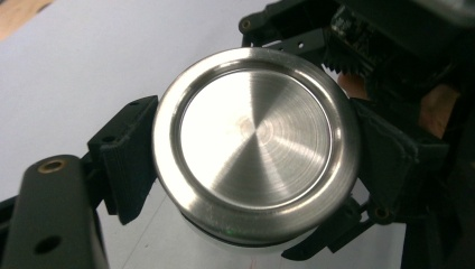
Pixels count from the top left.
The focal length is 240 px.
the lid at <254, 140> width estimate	7.0 cm
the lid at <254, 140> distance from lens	8.4 cm
